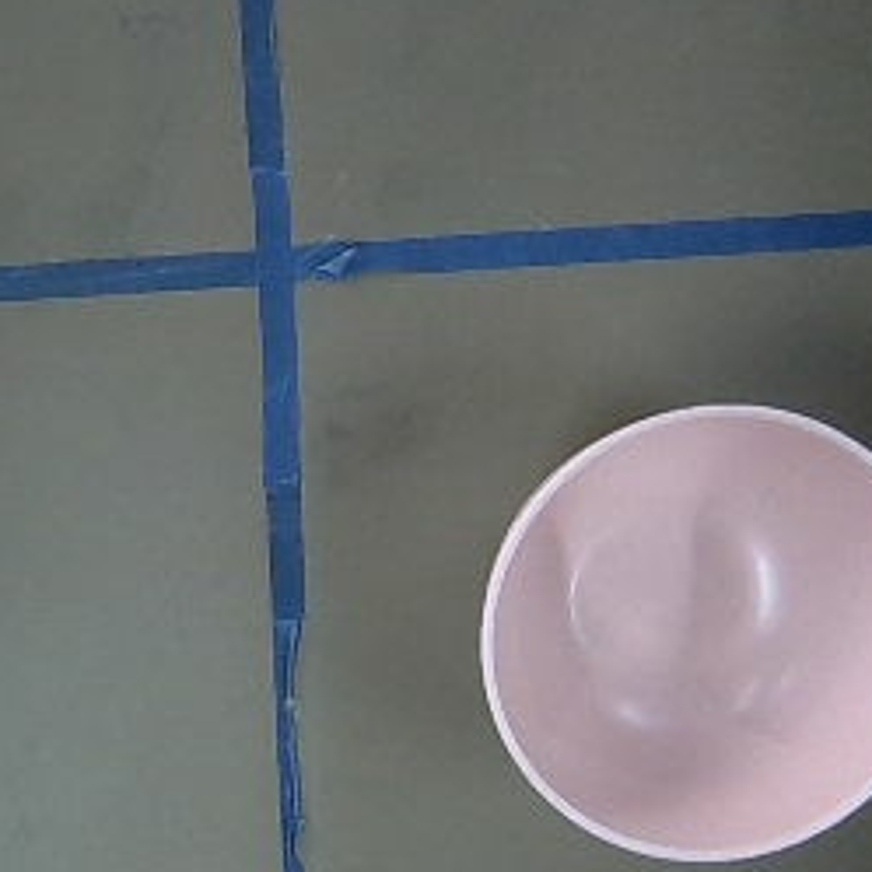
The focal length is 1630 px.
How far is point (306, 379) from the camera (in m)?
0.46
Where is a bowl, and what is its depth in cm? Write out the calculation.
Pixel: (719, 614)
Edges: (716, 407), (716, 859)
Apparent span = 859 - 407 = 452 px
True span ~ 11.7 cm
Distance from the camera = focal length * true span / apparent span = 1630 * 11.7 / 452 = 42.2 cm
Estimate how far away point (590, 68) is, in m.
0.44
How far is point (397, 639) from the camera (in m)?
0.47
